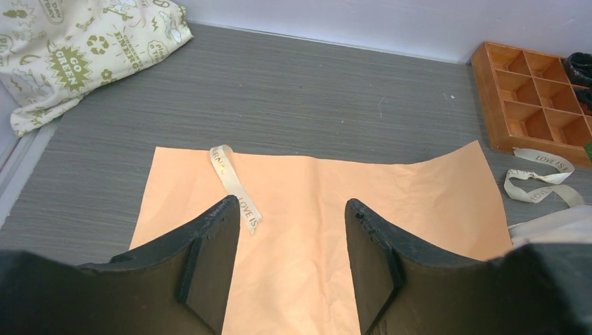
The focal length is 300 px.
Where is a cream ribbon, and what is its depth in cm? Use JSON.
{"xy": [251, 216], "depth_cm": 44.0}
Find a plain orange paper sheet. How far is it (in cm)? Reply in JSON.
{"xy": [434, 195], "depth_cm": 48.6}
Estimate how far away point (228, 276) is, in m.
0.127
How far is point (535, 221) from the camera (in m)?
0.504
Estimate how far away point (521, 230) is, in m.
0.493
